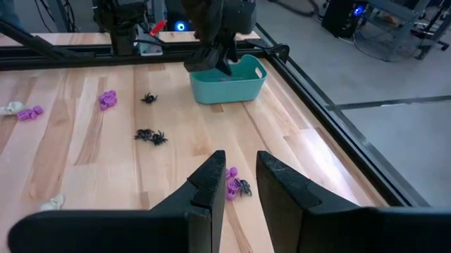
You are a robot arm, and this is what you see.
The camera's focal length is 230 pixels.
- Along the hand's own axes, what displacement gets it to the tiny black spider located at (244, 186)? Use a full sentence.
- The hand-frame displacement from the fingertips to the tiny black spider located at (244, 186) is 18 mm right, 139 mm down and 177 mm forward.
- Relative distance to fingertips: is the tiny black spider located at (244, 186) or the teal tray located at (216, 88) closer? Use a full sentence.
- From the fingertips, the nearer of the tiny black spider located at (244, 186) and the teal tray located at (216, 88) is the tiny black spider.
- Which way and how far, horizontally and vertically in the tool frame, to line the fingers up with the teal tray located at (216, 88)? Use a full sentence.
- Aligning the claw with the teal tray located at (216, 88) in the tool frame takes 26 mm left and 30 mm down.
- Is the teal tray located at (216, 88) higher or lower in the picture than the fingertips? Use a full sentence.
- In the picture, the teal tray located at (216, 88) appears higher than the fingertips.
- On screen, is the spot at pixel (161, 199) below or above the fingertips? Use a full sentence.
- In the photo, the spot at pixel (161, 199) is below the fingertips.
